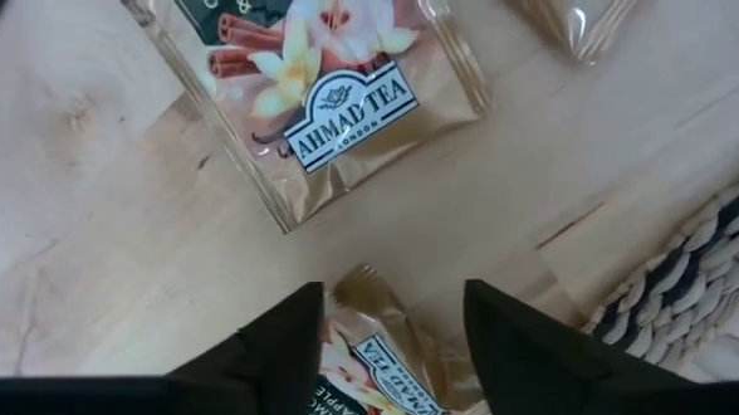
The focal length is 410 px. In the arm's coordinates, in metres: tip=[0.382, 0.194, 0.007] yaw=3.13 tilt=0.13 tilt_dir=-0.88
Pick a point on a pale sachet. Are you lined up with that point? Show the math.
Pale sachet: at (376, 365)
Spot straight below the gripper: (397, 290)
Gap right in the image ~ -0.006 m
Gap up in the image ~ -0.020 m
Image right, in the arm's axes = (cos(yaw), sin(yaw)) = (cos(3.13), sin(3.13)) = (-1.000, 0.012)
Image up, in the arm's axes = (-sin(yaw), cos(yaw)) = (-0.012, -1.000)
Move = gap right * image right + gap up * image up = -0.006 * (-1.000, 0.012) + (-0.020) * (-0.012, -1.000) = (0.006, 0.020) m
Goal = tip + move = (0.382, 0.194) + (0.006, 0.020) = (0.388, 0.214) m
Length of the move = sqrt(0.006**2 + 0.020**2) = 0.021 m
Lined up (within 0.02 m)? 0.021 >= 0.02, so no
